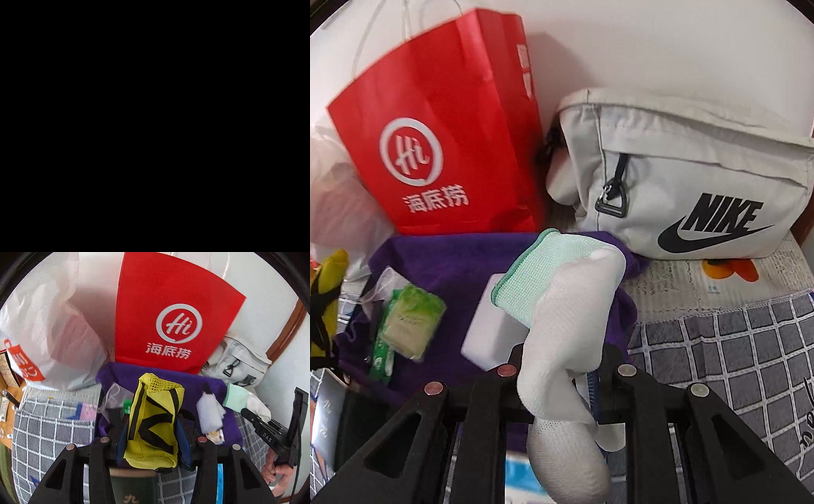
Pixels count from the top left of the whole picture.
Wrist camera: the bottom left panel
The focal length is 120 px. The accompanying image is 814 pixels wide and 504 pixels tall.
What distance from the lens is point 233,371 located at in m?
0.299

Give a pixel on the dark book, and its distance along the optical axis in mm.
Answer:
[131, 484], 120 mm

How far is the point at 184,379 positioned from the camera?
0.981ft

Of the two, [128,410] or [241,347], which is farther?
[241,347]

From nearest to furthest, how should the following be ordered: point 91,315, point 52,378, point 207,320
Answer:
point 52,378 < point 207,320 < point 91,315

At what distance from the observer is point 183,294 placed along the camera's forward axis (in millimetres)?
139

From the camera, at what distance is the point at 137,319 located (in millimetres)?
178

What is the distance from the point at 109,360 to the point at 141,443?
224 mm

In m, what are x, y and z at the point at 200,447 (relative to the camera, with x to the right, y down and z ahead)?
(0.032, 0.041, 0.068)

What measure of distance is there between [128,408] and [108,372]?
0.086 metres

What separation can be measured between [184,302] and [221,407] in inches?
10.61

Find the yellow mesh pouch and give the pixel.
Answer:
[155, 419]

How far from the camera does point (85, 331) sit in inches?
6.56

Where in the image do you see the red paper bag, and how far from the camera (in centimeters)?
(174, 316), 17.4 centimeters

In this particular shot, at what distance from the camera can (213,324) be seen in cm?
18.6

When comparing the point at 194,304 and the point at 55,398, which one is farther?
the point at 55,398

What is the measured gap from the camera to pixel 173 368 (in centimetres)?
28.9

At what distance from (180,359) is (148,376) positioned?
0.589 ft

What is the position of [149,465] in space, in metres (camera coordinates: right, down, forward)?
(-0.003, 0.074, 0.095)

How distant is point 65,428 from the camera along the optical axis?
0.598ft
